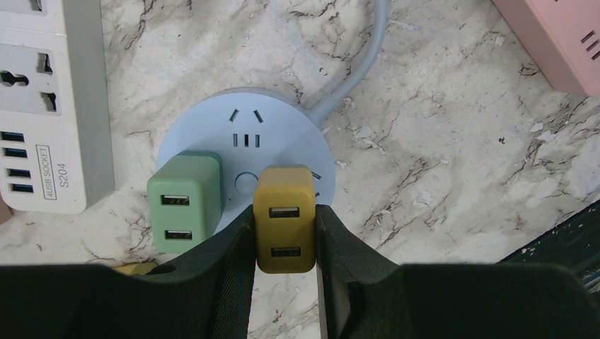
<question>Is the yellow plug at pixel <284, 194> too wide for fingers limited to a 1.1 cm opening?</question>
<answer>yes</answer>
<question>With the wrist camera held in place, toward which side should the pink power strip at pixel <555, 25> be moved to centre it horizontally in the image?</question>
<answer>left</answer>
<question>Which side of the image would the green plug at pixel <186, 197> move toward on its way to the yellow plug at pixel <284, 194>, the left or the right?</question>
<answer>right</answer>
<question>Picture-wise, does getting the pink power strip to the green plug at pixel <186, 197> require moving it down or up?</question>
<answer>down</answer>
<question>Using the pink power strip as the origin, is the yellow plug at pixel <284, 194> up or down along the image's vertical axis?</question>
<answer>down</answer>
